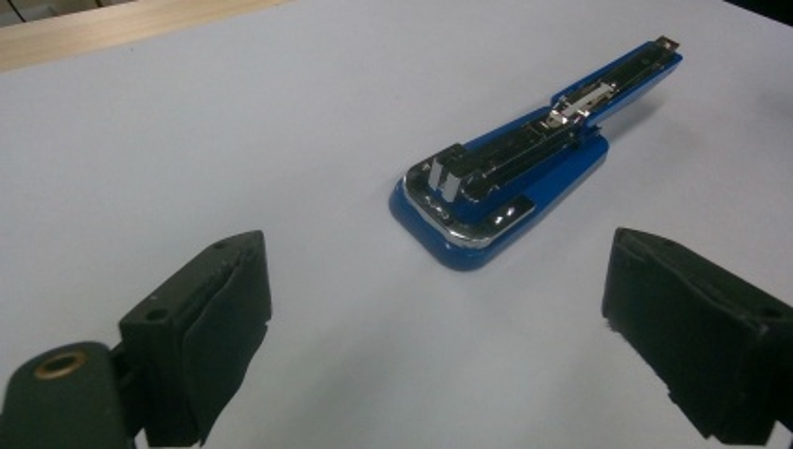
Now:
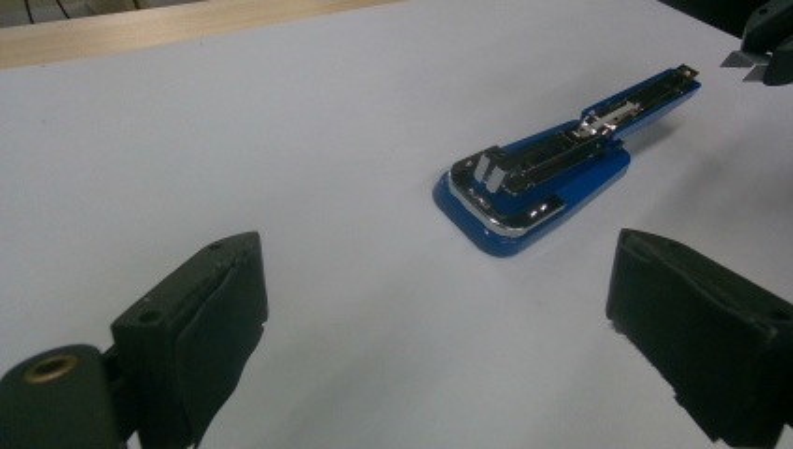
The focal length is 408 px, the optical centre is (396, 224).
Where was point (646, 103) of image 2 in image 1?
[622, 83]
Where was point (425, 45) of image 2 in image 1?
[384, 33]
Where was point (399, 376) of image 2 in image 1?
[348, 424]
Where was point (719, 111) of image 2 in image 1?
[704, 84]
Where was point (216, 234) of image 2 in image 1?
[141, 270]
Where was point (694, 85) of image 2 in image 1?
[675, 58]
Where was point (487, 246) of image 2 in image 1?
[449, 260]
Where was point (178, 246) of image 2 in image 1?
[97, 287]
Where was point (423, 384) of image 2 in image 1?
[375, 430]
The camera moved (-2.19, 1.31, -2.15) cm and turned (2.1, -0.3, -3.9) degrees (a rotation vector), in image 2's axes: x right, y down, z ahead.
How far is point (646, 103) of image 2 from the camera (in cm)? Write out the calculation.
Match in image 1: (622, 83)
Lens distortion: small
With the camera's turn undone = (622, 83) rotated by (-2.1, 0.3, 3.9) degrees = (631, 115)
Parallax in x = 631 - 646 = -15 px
Pixels from centre = 631 - 396 = 235 px
Depth = (focal length * move right - pixels from centre * move ahead) / parallax = (408 * (-2.19) - 235 * (-2.15)) / (-15) = (-893.52 - (-505.25)) / (-15) = -388.27 / (-15) = 25.9 cm
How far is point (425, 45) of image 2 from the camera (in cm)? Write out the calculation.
Match in image 1: (384, 33)
Lens distortion: small
With the camera's turn undone = (384, 33) rotated by (-2.1, 0.3, 3.9) degrees = (399, 51)
Parallax in x = 399 - 425 = -26 px
Pixels from centre = 399 - 396 = 3 px
Depth = (focal length * move right - pixels from centre * move ahead) / parallax = (408 * (-2.19) - 3 * (-2.15)) / (-26) = (-893.52 - (-6.45)) / (-26) = -887.07 / (-26) = 34.1 cm
